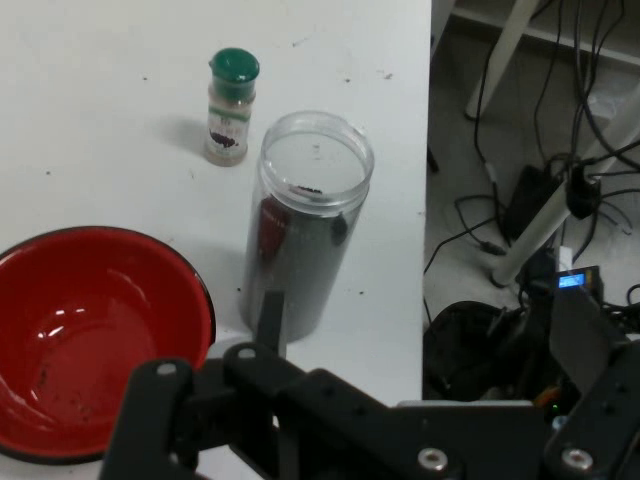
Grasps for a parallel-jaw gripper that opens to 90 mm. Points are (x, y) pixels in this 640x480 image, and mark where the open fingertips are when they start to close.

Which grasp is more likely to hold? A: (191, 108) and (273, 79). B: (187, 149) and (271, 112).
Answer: A

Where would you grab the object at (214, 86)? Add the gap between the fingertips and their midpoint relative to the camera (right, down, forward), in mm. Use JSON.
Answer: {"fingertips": [[194, 87], [269, 95]], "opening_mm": 59, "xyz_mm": [-70, -118, 484]}

